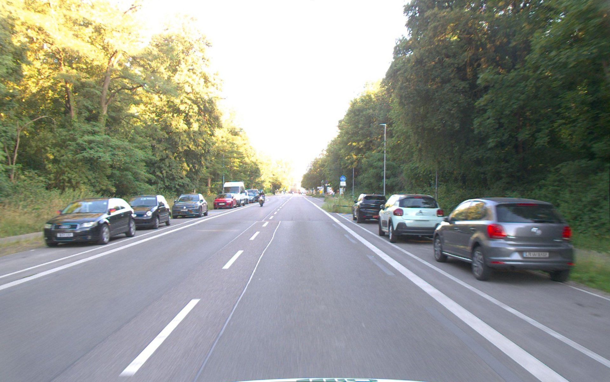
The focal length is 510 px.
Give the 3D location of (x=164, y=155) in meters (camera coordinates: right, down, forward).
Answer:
(-15.20, -3.20, 53.43)

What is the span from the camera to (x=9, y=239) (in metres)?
17.1

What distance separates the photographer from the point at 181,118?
53639mm

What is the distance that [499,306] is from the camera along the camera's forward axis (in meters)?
7.11

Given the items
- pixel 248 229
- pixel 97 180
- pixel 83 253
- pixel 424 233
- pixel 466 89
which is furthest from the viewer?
pixel 97 180

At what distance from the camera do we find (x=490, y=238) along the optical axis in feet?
30.1

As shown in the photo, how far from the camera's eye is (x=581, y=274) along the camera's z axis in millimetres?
9654

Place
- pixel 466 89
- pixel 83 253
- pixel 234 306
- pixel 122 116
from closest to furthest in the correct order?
1. pixel 234 306
2. pixel 83 253
3. pixel 466 89
4. pixel 122 116

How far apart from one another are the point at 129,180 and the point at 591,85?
119 ft

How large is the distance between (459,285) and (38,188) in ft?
88.2

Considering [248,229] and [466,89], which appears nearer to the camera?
[248,229]

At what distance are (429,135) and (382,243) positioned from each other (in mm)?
12303

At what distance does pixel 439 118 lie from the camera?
2336cm

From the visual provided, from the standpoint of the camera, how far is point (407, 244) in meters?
15.4

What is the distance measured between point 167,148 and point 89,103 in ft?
63.0

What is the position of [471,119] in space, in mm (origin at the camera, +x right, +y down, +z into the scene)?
(7545, -3051, 24036)

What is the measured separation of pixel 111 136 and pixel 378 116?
38882 millimetres

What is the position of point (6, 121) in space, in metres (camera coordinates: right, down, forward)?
(-19.15, -4.00, 32.41)

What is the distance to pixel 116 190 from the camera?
4067cm

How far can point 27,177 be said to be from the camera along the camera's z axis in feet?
108

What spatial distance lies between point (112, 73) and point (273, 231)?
2189 centimetres

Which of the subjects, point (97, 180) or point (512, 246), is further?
point (97, 180)

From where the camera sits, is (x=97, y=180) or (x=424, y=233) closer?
(x=424, y=233)
